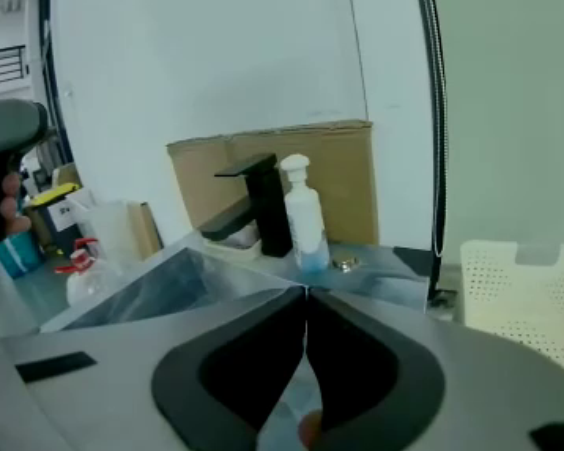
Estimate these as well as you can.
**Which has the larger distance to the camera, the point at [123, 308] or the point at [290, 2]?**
the point at [123, 308]

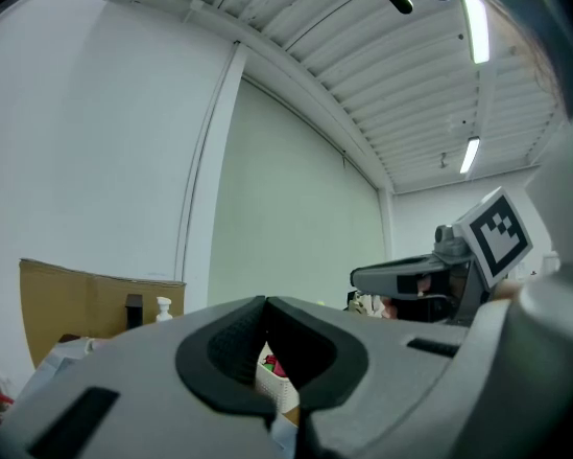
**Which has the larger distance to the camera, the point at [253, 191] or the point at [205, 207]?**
the point at [253, 191]

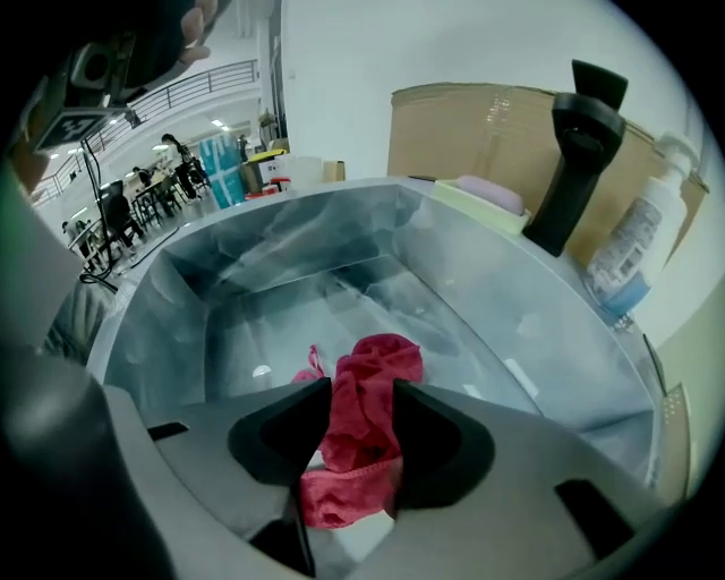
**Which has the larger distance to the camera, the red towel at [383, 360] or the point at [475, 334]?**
the point at [475, 334]

